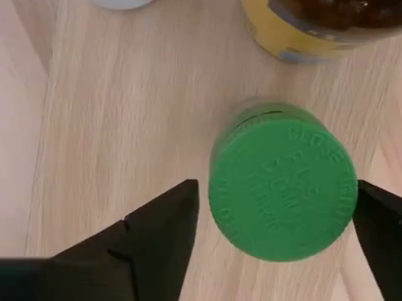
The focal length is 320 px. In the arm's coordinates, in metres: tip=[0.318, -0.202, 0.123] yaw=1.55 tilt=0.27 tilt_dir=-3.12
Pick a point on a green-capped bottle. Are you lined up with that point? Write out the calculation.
Green-capped bottle: at (282, 194)
Where the gripper would land: (279, 190)
Gap right in the image ≈ -0.001 m
Gap up in the image ≈ 0.003 m
Image right, in the arm's axes = (cos(yaw), sin(yaw)) = (cos(1.55), sin(1.55)) = (0.021, 1.000)
Image up, in the arm's axes = (-sin(yaw), cos(yaw)) = (-1.000, 0.021)
Move = gap right · image right + gap up · image up = -0.001 · (0.021, 1.000) + 0.003 · (-1.000, 0.021) = (-0.003, -0.001) m
Goal = tip + move = (0.318, -0.202) + (-0.003, -0.001) = (0.315, -0.203) m
Length of the move = √((-0.003)² + (-0.001)²) = 0.003 m
Lined up (within 0.02 m)? 0.003 < 0.02, so yes
